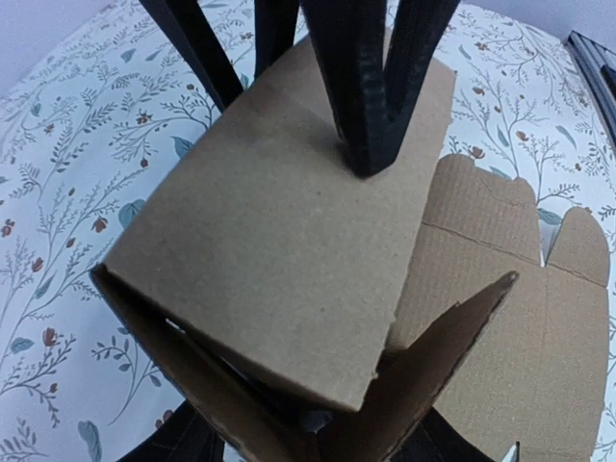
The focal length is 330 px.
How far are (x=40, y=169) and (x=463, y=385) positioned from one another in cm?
33.0

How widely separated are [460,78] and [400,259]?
0.255 m

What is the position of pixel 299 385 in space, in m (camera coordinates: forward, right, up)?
(0.056, -0.001, -0.030)

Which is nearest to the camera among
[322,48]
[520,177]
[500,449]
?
[322,48]

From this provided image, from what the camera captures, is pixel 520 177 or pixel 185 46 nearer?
pixel 185 46

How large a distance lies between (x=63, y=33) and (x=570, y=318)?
2.141 feet

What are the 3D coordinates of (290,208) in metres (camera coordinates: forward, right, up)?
(0.072, -0.003, 0.004)

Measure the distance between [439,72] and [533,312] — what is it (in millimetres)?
135

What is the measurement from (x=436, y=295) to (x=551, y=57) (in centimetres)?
36.8

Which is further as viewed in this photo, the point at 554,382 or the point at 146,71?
the point at 146,71

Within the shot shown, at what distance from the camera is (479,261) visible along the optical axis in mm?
162

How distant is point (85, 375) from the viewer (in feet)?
0.443

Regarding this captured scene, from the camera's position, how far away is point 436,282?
15.8 centimetres

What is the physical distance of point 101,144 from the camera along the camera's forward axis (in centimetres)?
21.8

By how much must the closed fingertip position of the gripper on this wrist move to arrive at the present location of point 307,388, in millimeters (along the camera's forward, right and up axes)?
(-37, 0, 23)

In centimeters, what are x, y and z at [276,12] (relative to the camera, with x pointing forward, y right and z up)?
(10.0, -1.0, 7.6)

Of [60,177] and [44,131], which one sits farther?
[44,131]

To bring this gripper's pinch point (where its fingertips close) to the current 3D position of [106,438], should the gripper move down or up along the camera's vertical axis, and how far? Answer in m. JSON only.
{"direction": "down", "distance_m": 0.053}

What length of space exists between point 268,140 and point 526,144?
0.745ft

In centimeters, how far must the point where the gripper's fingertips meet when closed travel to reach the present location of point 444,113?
10.4

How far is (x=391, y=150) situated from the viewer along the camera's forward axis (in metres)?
0.081

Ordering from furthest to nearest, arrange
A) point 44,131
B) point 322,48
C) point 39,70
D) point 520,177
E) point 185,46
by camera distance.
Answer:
point 39,70 → point 44,131 → point 520,177 → point 185,46 → point 322,48

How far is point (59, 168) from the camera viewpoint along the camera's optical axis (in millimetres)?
208

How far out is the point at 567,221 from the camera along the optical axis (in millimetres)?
168

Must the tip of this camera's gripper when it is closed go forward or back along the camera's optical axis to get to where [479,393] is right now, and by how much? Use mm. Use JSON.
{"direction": "forward", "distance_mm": 37}

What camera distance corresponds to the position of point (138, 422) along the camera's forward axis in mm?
125

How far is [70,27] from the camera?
1.145 ft
